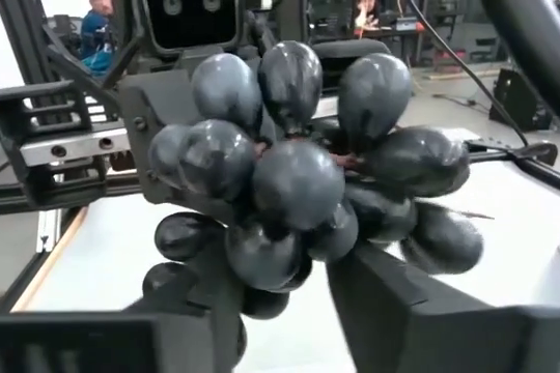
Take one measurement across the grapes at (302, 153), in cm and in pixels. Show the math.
Actual size ≈ 6.2 cm
Opposite edges: (281, 43), (323, 262)
Size in the image = √((323 − 281)² + (262 − 43)²) = 223 px
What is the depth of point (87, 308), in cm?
34.5
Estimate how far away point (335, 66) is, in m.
0.158
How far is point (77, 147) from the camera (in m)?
0.147
